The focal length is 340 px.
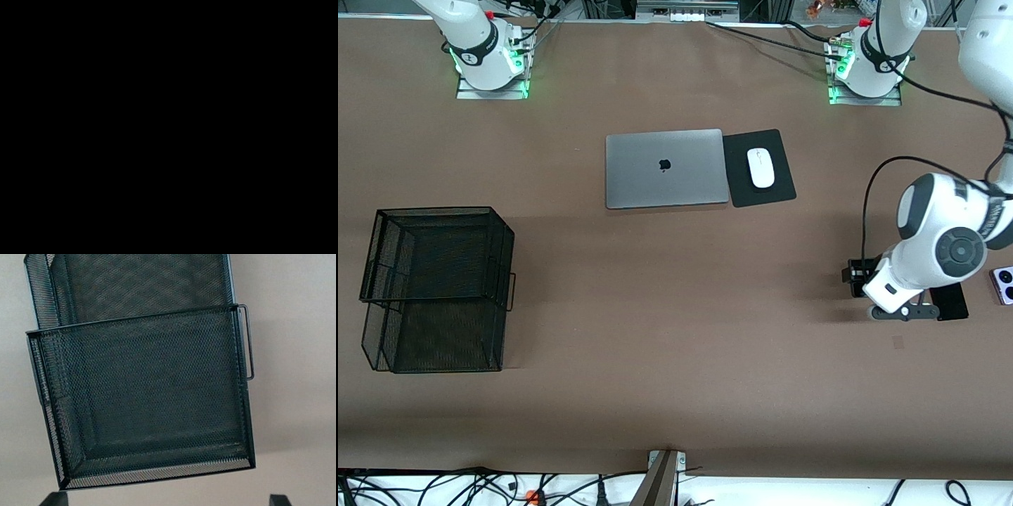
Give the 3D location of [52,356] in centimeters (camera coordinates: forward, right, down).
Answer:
(44.0, -14.4, -2.9)

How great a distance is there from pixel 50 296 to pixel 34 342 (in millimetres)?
88

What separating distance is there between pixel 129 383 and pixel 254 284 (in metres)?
0.250

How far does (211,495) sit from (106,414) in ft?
0.741

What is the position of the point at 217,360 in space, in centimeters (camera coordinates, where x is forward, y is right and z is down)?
(53.8, 7.9, -3.0)

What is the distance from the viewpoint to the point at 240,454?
1.455 ft

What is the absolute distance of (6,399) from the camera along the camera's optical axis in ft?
1.908

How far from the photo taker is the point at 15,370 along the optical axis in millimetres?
573

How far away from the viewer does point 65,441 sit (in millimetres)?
453

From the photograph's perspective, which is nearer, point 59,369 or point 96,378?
point 59,369

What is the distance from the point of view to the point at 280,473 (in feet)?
1.851

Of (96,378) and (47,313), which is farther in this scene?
(96,378)

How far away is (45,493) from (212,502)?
11.33 inches

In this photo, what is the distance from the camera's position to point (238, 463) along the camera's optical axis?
41.9cm

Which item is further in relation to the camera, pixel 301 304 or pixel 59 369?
pixel 301 304

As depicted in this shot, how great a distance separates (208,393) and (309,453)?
20.0 centimetres

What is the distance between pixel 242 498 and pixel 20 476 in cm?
38.1

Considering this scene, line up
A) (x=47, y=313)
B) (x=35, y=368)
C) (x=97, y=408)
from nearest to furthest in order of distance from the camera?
(x=35, y=368) < (x=47, y=313) < (x=97, y=408)

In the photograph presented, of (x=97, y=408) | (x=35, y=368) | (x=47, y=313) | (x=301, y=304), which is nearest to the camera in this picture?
(x=35, y=368)

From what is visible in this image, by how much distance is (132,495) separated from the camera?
0.591m

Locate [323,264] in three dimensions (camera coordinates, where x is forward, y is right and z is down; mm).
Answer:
(505, 239, -179)

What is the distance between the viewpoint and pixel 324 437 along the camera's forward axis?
547mm

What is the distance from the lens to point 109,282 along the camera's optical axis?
536 mm
